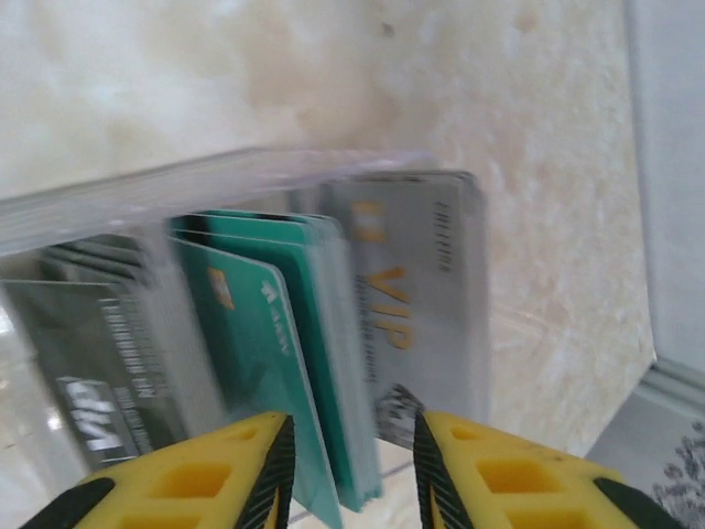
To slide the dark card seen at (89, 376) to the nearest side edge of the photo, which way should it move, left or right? left
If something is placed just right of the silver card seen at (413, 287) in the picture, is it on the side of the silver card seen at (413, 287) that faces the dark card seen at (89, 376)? no
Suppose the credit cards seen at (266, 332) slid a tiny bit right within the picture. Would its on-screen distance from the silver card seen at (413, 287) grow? no
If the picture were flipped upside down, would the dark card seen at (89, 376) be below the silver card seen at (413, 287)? no
